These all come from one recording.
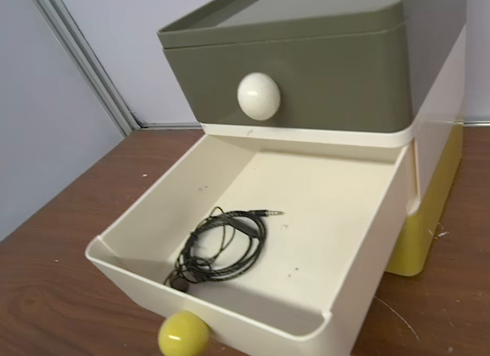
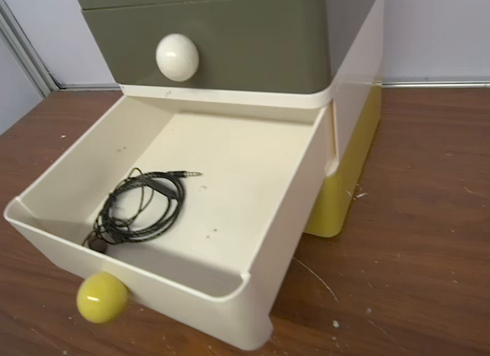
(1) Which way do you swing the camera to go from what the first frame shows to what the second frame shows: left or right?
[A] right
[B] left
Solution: A
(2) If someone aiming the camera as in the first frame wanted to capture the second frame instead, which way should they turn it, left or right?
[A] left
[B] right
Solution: B
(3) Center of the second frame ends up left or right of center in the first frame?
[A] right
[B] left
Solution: A
